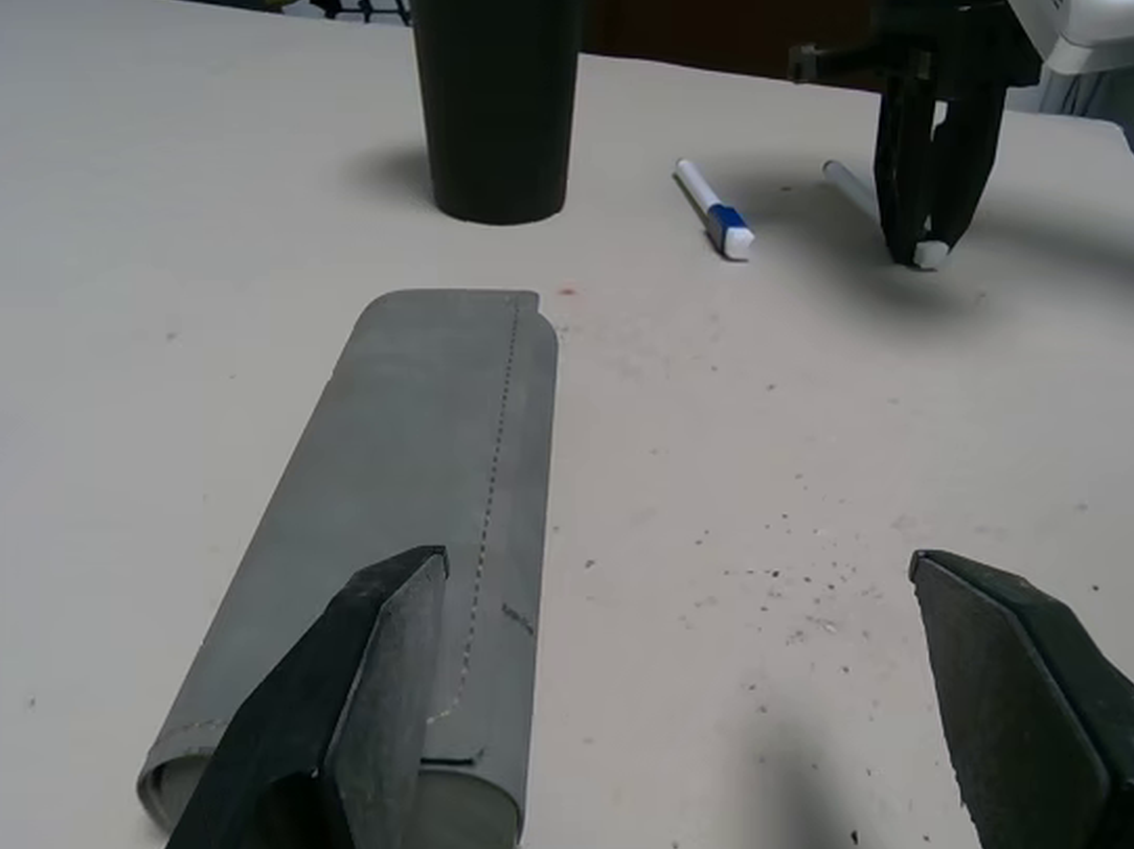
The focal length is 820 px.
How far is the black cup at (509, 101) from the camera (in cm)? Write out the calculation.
Real size ≈ 6.0 cm
Opposite edges: (423, 101), (572, 101)
Size in pixels = 572 - 423 = 149 px
Distance from the camera = focal length · real size / size in pixels = 820 · 6.0 / 149 = 33.0 cm
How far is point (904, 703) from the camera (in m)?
0.17
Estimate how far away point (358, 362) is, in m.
0.20
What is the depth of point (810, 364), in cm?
27.1
